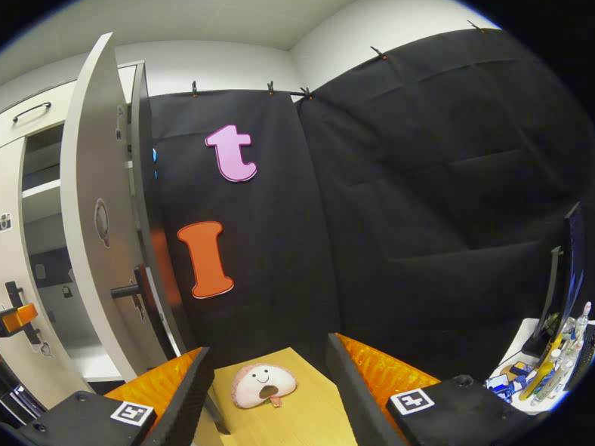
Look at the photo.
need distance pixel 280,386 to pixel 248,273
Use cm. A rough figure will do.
52 centimeters
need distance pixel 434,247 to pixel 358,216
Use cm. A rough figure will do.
38 centimeters
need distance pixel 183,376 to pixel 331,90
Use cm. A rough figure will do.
137 centimeters
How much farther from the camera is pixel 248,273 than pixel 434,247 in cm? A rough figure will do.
15 centimeters
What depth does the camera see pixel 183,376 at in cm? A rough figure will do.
9 centimeters
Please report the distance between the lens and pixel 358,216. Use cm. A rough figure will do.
106 centimeters
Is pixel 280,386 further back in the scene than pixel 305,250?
No
